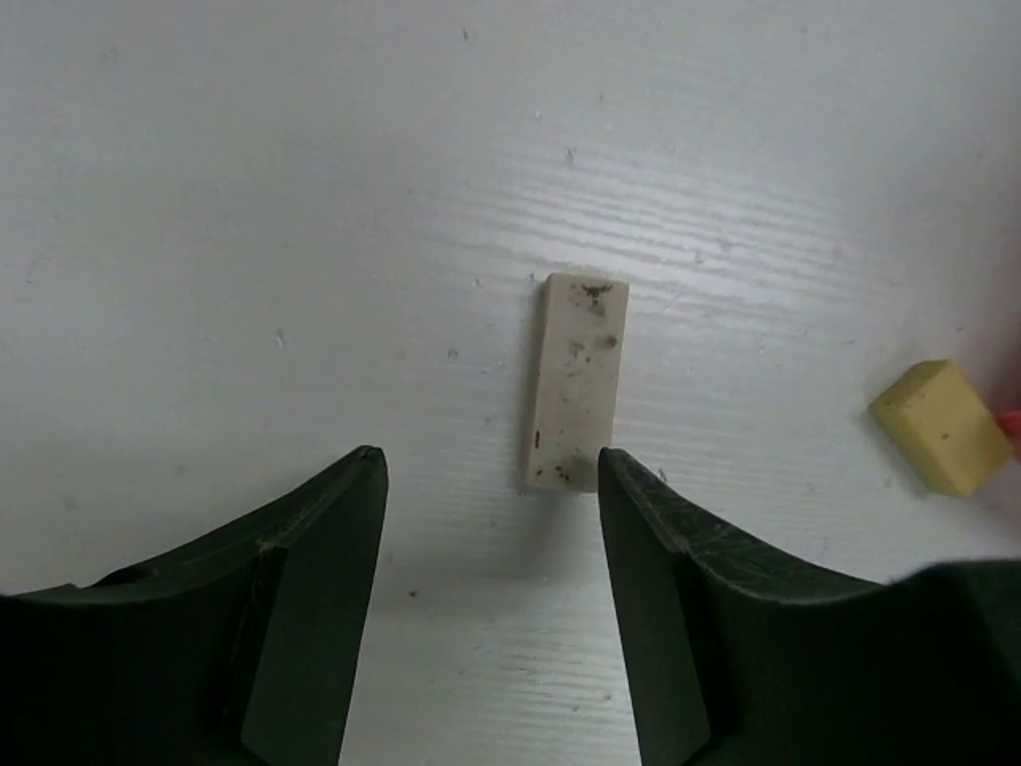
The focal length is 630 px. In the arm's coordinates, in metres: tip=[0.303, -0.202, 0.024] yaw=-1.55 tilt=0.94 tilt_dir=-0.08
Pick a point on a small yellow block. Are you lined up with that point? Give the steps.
Small yellow block: pixel (942, 447)
Going straight down, the gripper lands at: (485, 456)
Gap right in the image ≈ 0.123 m
Gap up in the image ≈ 0.001 m
Image right, in the arm's axes = (cos(yaw), sin(yaw)) = (cos(-1.55), sin(-1.55)) = (0.021, -1.000)
Image up, in the arm's axes = (-sin(yaw), cos(yaw)) = (1.000, 0.021)
Move = gap right · image right + gap up · image up = 0.123 · (0.021, -1.000) + 0.001 · (1.000, 0.021) = (0.004, -0.123) m
Goal = tip + move = (0.303, -0.202) + (0.004, -0.123) = (0.307, -0.325) m
Length of the move = √(0.004² + (-0.123)²) = 0.123 m
Lined up (within 0.02 m)? 0.123 ≥ 0.02, so no
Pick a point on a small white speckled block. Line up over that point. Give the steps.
Small white speckled block: pixel (575, 379)
Going straight down, the gripper lands at: (485, 456)
Gap right in the image ≈ 0.021 m
Gap up in the image ≈ 0.020 m
Image right, in the arm's axes = (cos(yaw), sin(yaw)) = (cos(-1.55), sin(-1.55)) = (0.021, -1.000)
Image up, in the arm's axes = (-sin(yaw), cos(yaw)) = (1.000, 0.021)
Move = gap right · image right + gap up · image up = 0.021 · (0.021, -1.000) + 0.020 · (1.000, 0.021) = (0.020, -0.021) m
Goal = tip + move = (0.303, -0.202) + (0.020, -0.021) = (0.323, -0.223) m
Length of the move = √(0.020² + (-0.021)²) = 0.029 m
Lined up before moving (within 0.02 m)? 0.029 ≥ 0.02, so no
